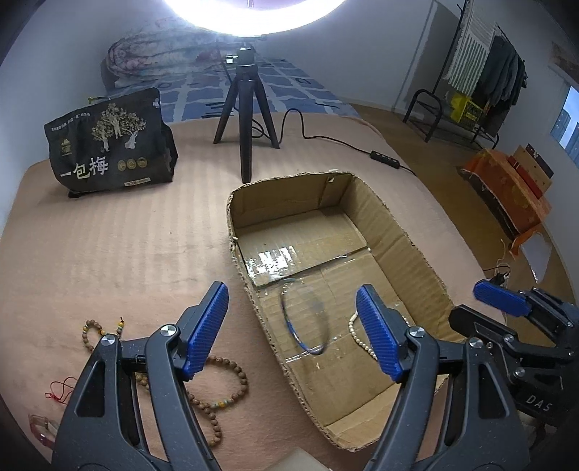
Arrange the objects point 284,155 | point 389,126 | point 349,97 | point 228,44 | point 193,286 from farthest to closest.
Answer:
point 349,97 → point 389,126 → point 228,44 → point 284,155 → point 193,286

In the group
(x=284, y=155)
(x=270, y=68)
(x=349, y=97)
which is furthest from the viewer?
(x=349, y=97)

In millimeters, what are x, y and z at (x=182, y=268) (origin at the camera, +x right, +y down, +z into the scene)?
(-123, 45, 230)

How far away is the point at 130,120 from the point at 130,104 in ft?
0.08

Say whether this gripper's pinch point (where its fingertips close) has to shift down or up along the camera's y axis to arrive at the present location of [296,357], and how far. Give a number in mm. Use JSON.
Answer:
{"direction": "down", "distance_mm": 87}

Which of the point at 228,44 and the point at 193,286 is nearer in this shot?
the point at 193,286

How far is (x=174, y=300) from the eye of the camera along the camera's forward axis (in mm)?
205

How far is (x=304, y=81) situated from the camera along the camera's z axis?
0.83m

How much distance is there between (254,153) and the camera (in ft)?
1.27

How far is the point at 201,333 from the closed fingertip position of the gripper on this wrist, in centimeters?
6.4

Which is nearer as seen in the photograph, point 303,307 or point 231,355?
point 231,355

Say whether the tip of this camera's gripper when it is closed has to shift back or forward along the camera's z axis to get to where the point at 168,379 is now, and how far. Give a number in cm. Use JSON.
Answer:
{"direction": "back", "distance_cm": 8.2}

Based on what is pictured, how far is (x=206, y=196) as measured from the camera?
11.93 inches

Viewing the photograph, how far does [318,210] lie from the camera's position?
1.001ft

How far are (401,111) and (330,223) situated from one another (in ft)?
7.18

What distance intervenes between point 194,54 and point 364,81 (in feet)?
4.62

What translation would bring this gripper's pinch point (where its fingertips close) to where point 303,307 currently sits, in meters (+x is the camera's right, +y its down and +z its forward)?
(0.013, 0.046, 0.090)

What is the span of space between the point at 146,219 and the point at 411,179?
0.50 meters

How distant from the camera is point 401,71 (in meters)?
1.46

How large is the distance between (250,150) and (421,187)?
362mm

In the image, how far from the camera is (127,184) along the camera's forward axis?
0.910 ft

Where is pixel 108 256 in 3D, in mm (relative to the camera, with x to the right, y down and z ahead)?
(-234, 35, 214)

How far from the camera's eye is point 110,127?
0.703ft

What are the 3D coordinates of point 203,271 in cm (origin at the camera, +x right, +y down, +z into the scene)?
(-9.6, 4.7, 23.3)

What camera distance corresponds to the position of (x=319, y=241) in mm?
274

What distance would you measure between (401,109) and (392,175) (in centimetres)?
197.0

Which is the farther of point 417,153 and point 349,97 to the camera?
point 349,97
